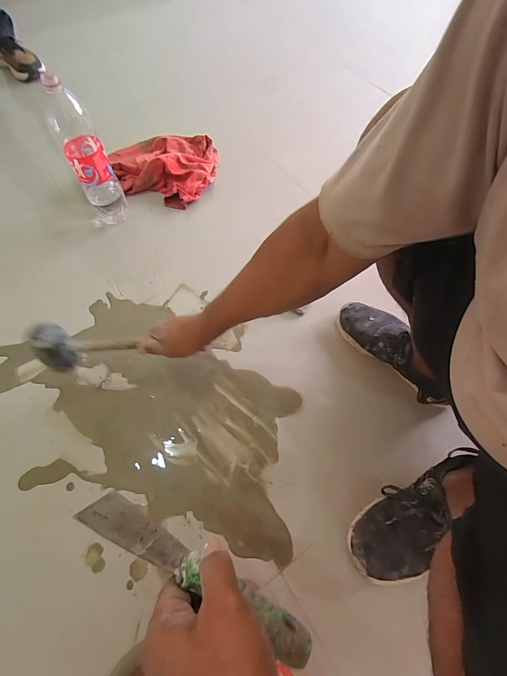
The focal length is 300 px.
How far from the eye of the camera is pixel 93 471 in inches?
21.49

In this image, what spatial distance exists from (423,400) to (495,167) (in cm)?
49.7

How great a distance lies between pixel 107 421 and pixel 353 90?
4.878 feet

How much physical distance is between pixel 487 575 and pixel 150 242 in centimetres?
86.2

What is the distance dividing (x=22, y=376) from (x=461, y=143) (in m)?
0.77

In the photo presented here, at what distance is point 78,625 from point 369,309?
76.1 centimetres

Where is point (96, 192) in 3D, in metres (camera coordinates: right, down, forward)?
(-0.417, -0.386, 0.793)

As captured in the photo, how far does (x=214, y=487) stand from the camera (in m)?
0.54

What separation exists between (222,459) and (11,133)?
154.3 cm

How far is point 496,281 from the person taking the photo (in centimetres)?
20.2

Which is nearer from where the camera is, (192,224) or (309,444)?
(309,444)

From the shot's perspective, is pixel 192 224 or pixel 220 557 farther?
pixel 192 224

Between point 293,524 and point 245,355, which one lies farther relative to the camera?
point 245,355

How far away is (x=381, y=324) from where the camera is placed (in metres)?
0.64

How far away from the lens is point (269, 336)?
2.198ft

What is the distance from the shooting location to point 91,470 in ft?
1.79

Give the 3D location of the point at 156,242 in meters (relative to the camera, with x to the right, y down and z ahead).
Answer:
(-0.266, -0.260, 0.814)

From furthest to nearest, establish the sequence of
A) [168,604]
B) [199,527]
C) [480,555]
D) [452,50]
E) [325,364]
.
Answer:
[325,364] > [199,527] > [480,555] > [168,604] > [452,50]

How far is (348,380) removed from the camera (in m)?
0.63

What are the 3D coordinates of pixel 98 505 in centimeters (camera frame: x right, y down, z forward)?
(-13.3, 14.3, 25.5)

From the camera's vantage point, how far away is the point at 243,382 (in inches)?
24.67

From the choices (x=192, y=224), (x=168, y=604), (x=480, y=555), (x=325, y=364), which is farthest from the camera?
(x=192, y=224)

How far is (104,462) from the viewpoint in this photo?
55.2cm
